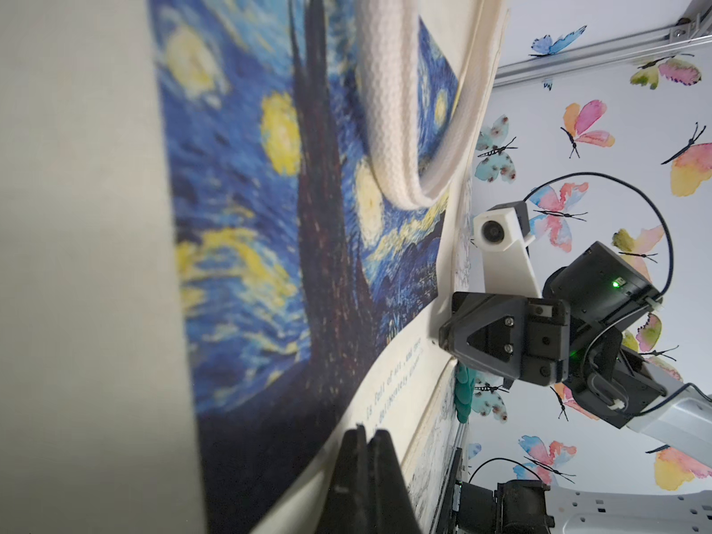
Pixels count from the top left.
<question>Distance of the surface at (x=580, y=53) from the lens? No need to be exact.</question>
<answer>Approximately 62 centimetres</answer>
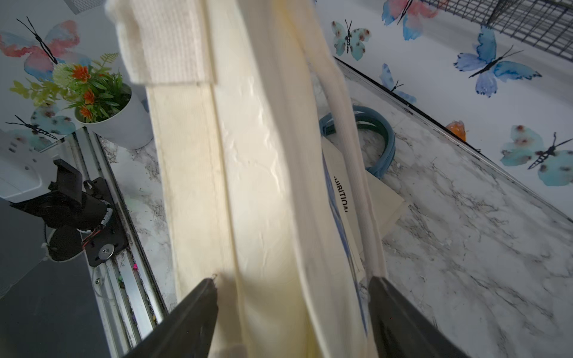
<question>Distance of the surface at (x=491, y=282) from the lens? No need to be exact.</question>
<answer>Approximately 37 centimetres</answer>
